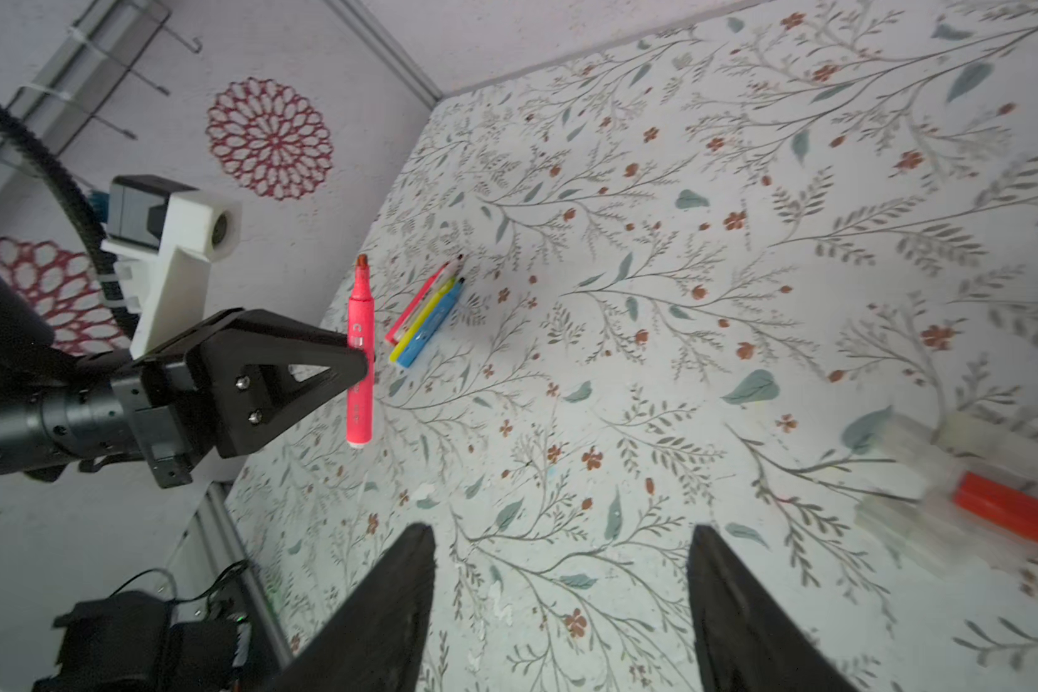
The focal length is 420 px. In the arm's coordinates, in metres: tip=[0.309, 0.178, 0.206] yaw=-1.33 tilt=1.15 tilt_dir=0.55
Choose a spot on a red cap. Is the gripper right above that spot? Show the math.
Red cap: at (1022, 523)
Where the gripper would land: (756, 579)
Error right in the image ≈ 0.113 m
Error up in the image ≈ 0.015 m
Image right, in the arm's axes = (cos(yaw), sin(yaw)) = (cos(-1.33), sin(-1.33)) = (0.238, -0.971)
Image up, in the arm's axes = (-sin(yaw), cos(yaw)) = (0.971, 0.238)
Move = error right × image right + error up × image up = 0.113 × (0.238, -0.971) + 0.015 × (0.971, 0.238) = (0.041, -0.106) m
Target = tip + move = (0.309, 0.178) + (0.041, -0.106) = (0.350, 0.072) m
Length of the move = √(0.041² + (-0.106)²) = 0.114 m
Lined up (within 0.02 m)? 0.114 ≥ 0.02, so no
